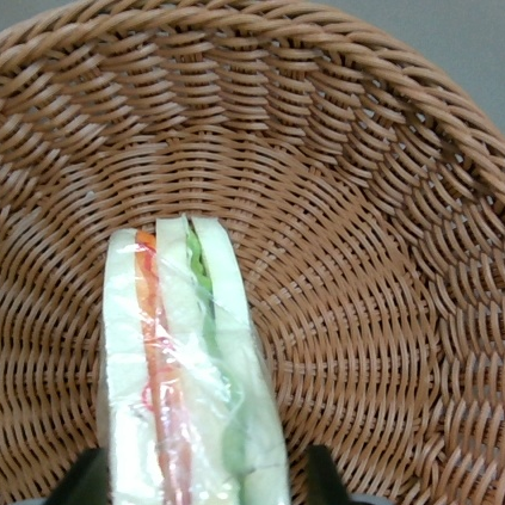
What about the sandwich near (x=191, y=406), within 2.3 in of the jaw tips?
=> Yes.
